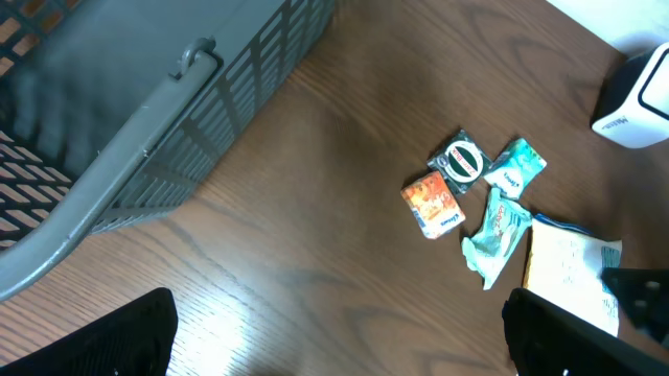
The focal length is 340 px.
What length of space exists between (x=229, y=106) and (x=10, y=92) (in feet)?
0.961

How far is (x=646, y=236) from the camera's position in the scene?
507mm

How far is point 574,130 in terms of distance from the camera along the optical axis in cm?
51.1

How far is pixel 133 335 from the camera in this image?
3.12 inches

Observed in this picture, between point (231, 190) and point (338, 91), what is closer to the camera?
point (231, 190)

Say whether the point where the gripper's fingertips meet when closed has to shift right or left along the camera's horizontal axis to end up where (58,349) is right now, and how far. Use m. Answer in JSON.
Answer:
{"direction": "left", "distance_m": 0.052}

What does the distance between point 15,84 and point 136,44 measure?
0.433 feet

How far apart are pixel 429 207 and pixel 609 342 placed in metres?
0.370

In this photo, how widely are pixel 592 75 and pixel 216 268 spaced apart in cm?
62.3

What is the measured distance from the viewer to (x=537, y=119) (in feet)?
1.652

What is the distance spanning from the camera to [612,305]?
0.471 metres

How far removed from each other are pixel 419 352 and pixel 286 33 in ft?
1.317

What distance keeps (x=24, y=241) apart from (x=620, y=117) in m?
0.636

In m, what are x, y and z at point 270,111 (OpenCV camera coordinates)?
(-0.087, -0.101, 0.444)

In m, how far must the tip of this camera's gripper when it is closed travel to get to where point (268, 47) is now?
0.214

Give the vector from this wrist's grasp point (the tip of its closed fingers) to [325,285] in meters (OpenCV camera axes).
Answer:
(-0.013, 0.089, 0.333)

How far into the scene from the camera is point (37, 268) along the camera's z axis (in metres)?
0.138

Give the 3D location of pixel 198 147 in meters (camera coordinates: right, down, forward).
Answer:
(-0.112, -0.033, 0.274)

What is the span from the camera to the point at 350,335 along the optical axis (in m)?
0.425

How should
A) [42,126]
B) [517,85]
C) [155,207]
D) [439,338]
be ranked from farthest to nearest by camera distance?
[517,85] → [439,338] → [42,126] → [155,207]

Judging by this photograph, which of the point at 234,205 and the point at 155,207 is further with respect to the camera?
the point at 234,205

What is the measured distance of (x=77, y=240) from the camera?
143 millimetres

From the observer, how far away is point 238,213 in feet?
1.387

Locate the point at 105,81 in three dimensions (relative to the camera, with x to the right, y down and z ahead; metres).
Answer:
(-0.269, -0.123, 0.389)

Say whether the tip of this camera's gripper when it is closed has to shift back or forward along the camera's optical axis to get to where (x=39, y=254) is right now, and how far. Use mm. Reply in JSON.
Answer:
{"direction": "forward", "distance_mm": 43}

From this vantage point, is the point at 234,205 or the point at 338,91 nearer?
the point at 234,205

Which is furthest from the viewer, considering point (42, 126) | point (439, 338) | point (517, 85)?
point (517, 85)
